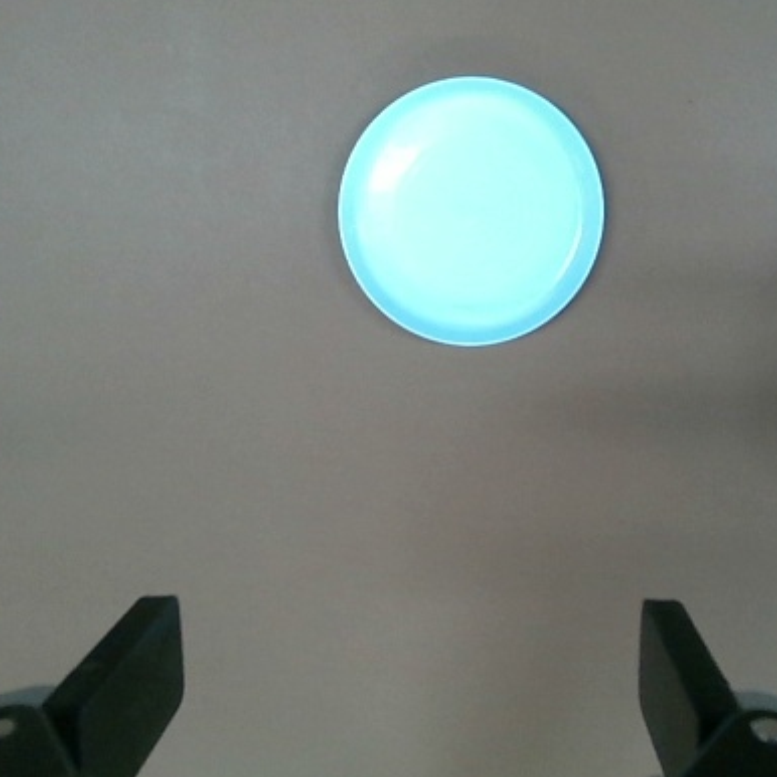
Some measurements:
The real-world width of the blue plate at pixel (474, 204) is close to 19 centimeters.
